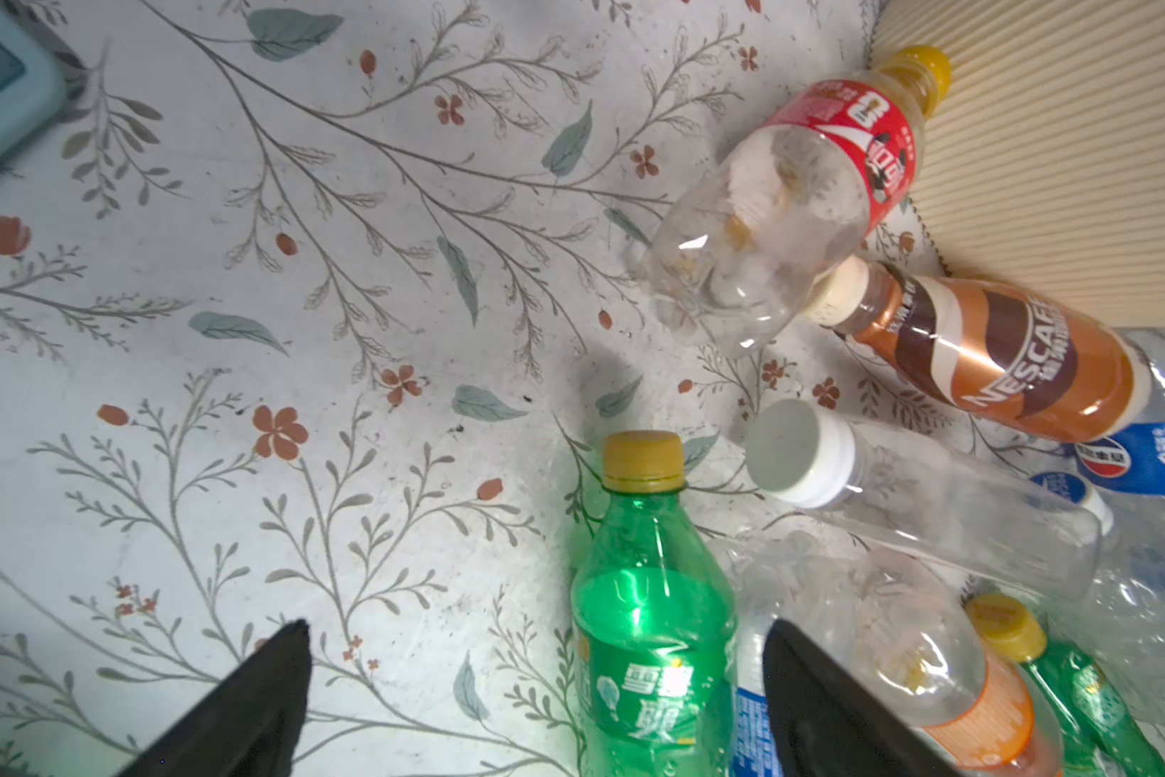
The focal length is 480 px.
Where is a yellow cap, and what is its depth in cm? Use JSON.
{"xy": [644, 455], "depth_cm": 17.1}
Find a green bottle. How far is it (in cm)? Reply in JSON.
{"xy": [654, 609], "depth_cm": 16.3}
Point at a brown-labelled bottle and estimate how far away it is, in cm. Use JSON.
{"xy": [999, 352], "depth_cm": 21.0}
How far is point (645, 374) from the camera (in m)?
0.218
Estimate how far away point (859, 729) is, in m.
0.068
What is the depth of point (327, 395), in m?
0.180
